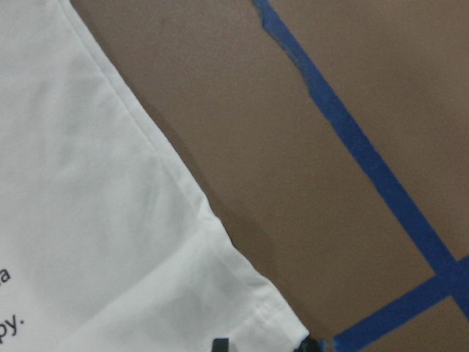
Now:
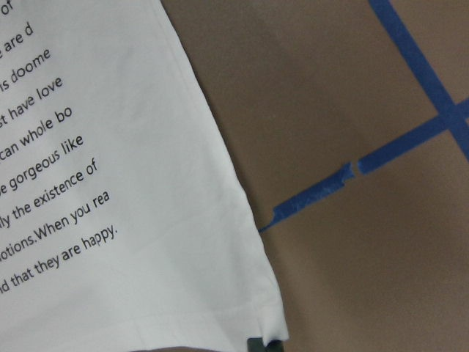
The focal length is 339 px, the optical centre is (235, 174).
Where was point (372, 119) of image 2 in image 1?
[348, 280]
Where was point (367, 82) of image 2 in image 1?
[337, 230]
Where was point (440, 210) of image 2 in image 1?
out of view
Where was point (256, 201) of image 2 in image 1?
out of view
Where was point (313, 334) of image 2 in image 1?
out of view
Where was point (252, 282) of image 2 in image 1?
out of view
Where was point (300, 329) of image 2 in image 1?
out of view
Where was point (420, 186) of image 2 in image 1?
out of view
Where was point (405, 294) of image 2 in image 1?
out of view
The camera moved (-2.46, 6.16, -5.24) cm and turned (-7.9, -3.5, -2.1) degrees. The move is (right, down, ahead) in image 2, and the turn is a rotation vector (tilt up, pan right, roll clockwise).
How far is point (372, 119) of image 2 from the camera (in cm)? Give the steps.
Same point in image 1: (348, 280)
Lens distortion: small
Without the rotation = (348, 280) rotated by (7.9, 3.5, 2.1) degrees = (364, 237)
Shift in y = 237 − 119 = 118 px
Pixels from centre = 237 − 174 = 63 px
Depth = (focal length × move down − pixels from centre × move ahead) ÷ shift = (339 × 6.16 − 63 × (-5.24)) ÷ 118 = (2088.24 − (-330.12)) ÷ 118 = 2418.36 ÷ 118 = 20.5 cm
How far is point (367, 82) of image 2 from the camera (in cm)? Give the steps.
Same point in image 1: (337, 230)
Lens distortion: small
Without the rotation = (337, 230) rotated by (7.9, 3.5, 2.1) degrees = (357, 187)
Shift in y = 187 − 82 = 105 px
Pixels from centre = 187 − 174 = 13 px
Depth = (focal length × move down − pixels from centre × move ahead) ÷ shift = (339 × 6.16 − 13 × (-5.24)) ÷ 105 = (2088.24 − (-68.12)) ÷ 105 = 2156.36 ÷ 105 = 20.5 cm
